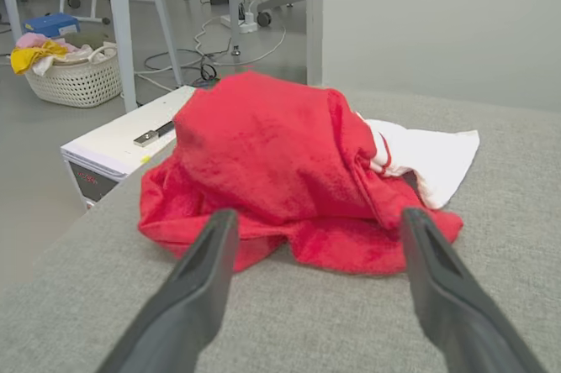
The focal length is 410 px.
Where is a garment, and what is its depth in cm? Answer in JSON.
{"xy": [277, 158], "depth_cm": 23.5}
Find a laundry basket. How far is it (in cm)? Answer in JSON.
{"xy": [80, 75], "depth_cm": 118.6}
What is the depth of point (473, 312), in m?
0.072
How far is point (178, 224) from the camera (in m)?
0.246
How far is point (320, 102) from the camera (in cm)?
26.1
